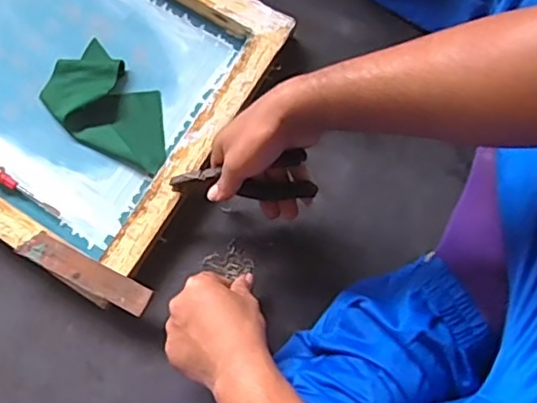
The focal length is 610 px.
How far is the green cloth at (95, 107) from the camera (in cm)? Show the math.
Opposite edges: (55, 64), (166, 156)
True span ≈ 16.8 cm
Apparent span = √((166 − 55)² + (156 − 64)²) = 144 px
Depth = focal length × true span / apparent span = 610 × 16.8 / 144 = 71.2 cm
